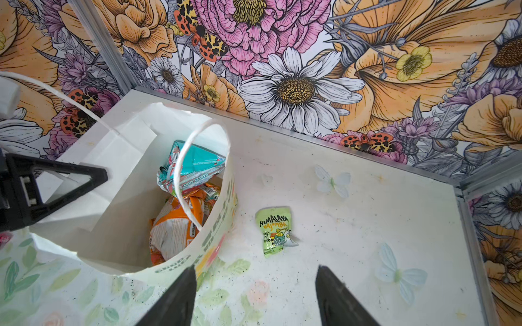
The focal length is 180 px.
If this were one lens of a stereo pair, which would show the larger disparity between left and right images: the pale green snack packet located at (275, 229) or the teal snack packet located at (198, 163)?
The teal snack packet.
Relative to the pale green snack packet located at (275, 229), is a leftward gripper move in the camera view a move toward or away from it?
Away from.
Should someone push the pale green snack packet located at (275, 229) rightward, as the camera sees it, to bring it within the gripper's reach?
No.
